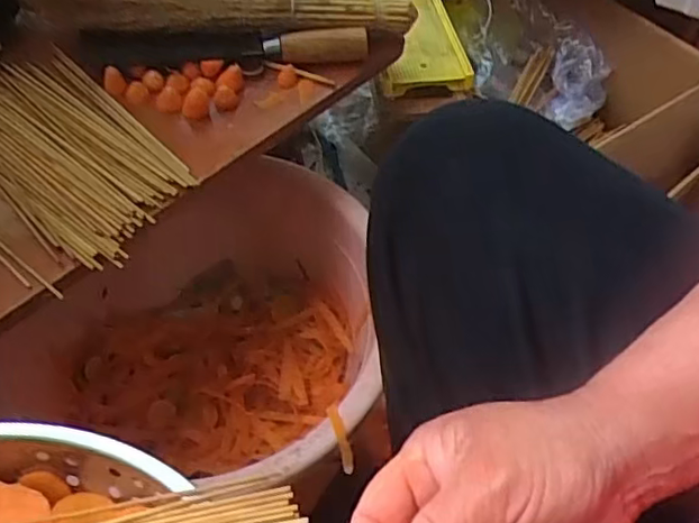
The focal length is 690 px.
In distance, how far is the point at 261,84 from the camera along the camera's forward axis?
652mm

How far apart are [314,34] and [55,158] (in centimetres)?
26.2

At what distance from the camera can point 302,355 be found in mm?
743

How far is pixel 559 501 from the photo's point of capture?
0.843 feet

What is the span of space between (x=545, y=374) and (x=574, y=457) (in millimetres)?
86

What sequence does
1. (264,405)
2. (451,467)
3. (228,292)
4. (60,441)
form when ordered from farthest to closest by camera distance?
(228,292) > (264,405) > (60,441) > (451,467)

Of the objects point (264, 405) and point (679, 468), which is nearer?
point (679, 468)

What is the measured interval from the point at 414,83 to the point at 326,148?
24.3cm

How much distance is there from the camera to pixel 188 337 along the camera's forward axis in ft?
2.567

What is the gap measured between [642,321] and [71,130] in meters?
0.490

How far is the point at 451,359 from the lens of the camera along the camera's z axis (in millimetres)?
385

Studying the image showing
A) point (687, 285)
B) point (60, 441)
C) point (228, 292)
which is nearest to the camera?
point (687, 285)

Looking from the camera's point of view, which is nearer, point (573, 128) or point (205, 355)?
point (205, 355)

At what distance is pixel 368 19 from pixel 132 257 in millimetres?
375

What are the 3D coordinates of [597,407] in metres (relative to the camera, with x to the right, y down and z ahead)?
(0.101, 0.059, 0.280)

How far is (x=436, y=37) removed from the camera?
2.515 ft

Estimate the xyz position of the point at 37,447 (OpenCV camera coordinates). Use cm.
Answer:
(-18.2, 10.9, 40.3)

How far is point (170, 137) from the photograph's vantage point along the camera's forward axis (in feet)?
1.997

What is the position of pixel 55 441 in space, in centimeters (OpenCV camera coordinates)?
(-17.1, 10.5, 40.1)

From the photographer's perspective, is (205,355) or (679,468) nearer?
(679,468)

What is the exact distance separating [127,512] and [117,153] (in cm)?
32.1

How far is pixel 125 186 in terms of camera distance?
0.568 meters

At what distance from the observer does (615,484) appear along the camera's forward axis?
27.1cm
